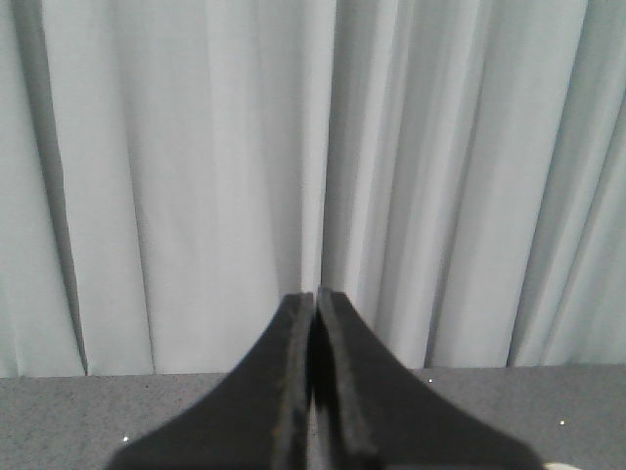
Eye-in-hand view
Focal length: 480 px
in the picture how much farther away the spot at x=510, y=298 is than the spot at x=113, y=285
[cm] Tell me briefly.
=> I'd say 10.9 cm.
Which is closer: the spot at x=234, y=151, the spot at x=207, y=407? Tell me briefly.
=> The spot at x=207, y=407 is nearer the lens.
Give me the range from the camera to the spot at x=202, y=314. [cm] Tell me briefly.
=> Estimated at 67.9 cm.
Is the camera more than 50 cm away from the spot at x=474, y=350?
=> Yep
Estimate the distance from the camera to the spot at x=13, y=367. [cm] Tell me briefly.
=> 65.5 cm or so.
